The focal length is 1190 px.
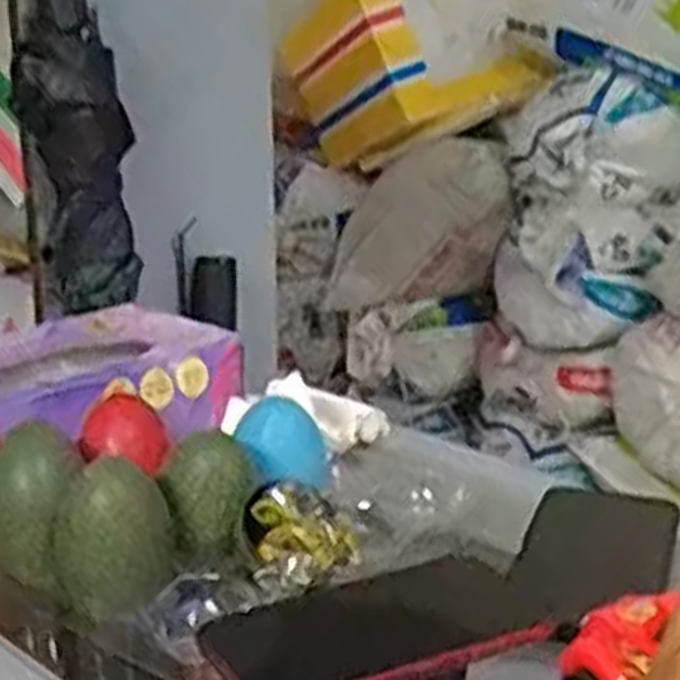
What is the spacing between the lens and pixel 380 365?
100.23 inches

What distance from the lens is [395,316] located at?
2510mm

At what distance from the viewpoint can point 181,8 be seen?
0.86 metres

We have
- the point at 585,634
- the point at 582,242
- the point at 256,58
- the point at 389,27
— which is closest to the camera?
the point at 585,634

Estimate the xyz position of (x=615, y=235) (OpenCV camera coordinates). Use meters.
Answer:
(0.504, -0.189, 2.261)

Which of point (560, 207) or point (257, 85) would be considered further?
point (560, 207)

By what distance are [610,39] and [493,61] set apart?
1.004 ft

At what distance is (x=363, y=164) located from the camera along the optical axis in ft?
8.70

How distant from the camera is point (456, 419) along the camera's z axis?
2.54 m

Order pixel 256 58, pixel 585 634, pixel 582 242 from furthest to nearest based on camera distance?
pixel 582 242 > pixel 256 58 > pixel 585 634

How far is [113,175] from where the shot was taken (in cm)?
87.2

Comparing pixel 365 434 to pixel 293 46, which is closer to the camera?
pixel 365 434

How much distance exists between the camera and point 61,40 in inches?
32.64

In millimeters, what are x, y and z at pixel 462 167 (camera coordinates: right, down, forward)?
(231, -327, 2335)

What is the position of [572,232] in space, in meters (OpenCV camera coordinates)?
(0.405, -0.185, 2.149)

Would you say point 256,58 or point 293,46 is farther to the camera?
point 293,46

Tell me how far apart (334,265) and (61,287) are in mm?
1744

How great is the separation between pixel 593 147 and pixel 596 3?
0.27m

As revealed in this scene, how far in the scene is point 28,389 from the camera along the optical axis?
0.69 metres

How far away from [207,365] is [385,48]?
1.79 m

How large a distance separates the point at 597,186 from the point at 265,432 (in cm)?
165.5

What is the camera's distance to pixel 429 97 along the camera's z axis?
8.217 feet

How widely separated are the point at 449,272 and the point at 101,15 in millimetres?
1655
